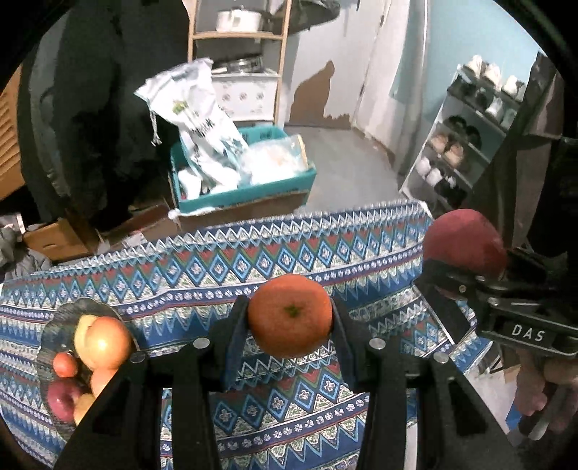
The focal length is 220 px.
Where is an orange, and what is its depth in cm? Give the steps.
Position in the image: (289, 312)
Opposite edges: (250, 329), (331, 302)
Size in the image = √((331 − 250)² + (329 − 302)²) = 85 px
True size ≈ 4.1 cm
Depth = focal length × true size ÷ size in the image = 220 × 4.1 ÷ 85 = 10.6 cm
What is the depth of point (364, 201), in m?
1.104
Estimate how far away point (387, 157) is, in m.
1.504
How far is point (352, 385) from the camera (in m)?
0.065
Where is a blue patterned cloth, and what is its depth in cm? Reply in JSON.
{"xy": [289, 413], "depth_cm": 21.8}
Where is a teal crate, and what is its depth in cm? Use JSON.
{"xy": [302, 182], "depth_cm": 54.6}
